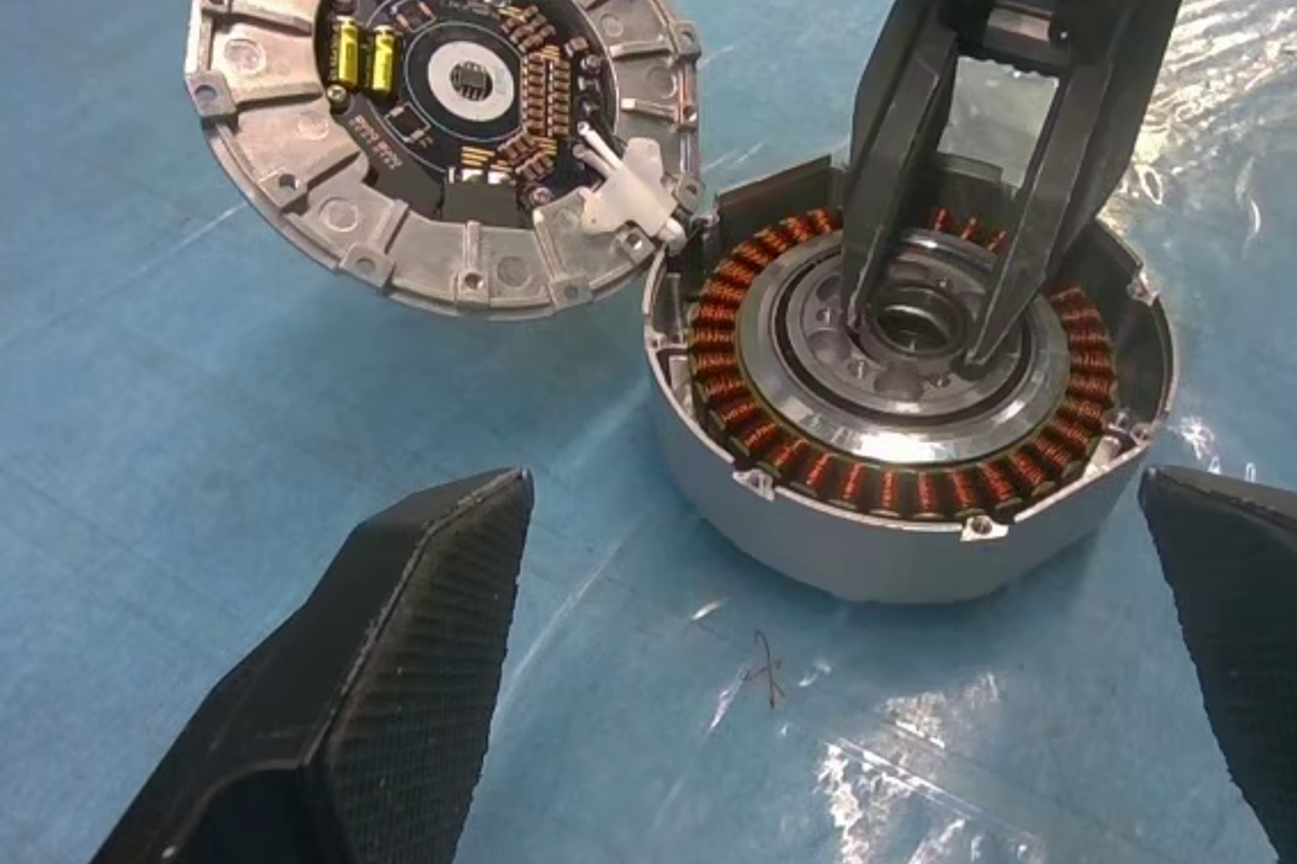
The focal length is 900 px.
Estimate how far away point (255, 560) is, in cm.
16.7
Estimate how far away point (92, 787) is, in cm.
14.2
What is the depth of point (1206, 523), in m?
0.090
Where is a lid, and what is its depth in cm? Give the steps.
Pixel: (441, 69)
Endpoints: (189, 88), (695, 88)
Size in pixels = 695 - 189 = 506 px
Real size ≈ 8.9 cm
Depth = focal length * real size / size in pixels = 900 * 8.9 / 506 = 15.8 cm
